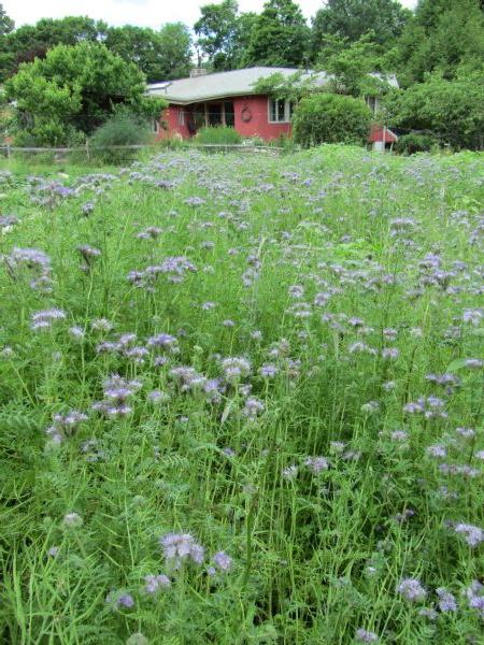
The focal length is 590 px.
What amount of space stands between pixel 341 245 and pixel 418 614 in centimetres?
400

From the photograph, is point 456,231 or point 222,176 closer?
point 456,231

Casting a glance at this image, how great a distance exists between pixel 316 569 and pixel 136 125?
25.7 metres

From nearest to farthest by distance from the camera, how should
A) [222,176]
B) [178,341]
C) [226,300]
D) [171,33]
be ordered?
[178,341]
[226,300]
[222,176]
[171,33]

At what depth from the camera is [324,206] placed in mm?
7180

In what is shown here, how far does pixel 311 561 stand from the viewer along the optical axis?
2.19 meters

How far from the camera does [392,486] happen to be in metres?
2.39

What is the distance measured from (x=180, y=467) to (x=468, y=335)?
177 cm

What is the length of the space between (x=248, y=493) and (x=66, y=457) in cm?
78

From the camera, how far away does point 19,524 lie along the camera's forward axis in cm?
209

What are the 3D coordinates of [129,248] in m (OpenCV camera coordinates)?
(-0.81, -0.53, 4.20)

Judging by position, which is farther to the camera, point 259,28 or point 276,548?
point 259,28

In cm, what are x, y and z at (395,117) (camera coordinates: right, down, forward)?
(844, -1128, 3231)

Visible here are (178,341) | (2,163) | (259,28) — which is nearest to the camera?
(178,341)

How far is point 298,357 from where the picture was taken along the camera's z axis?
3.18 meters

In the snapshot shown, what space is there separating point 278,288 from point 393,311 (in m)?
0.82

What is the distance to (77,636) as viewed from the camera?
5.36ft

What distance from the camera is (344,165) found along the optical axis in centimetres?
1034

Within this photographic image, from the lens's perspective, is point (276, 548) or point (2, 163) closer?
point (276, 548)

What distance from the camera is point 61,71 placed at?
27156 millimetres

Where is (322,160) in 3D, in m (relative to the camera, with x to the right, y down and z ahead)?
(1.58, -3.18, 11.54)

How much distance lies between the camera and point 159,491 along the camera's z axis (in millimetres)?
2109

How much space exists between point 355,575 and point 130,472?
98cm
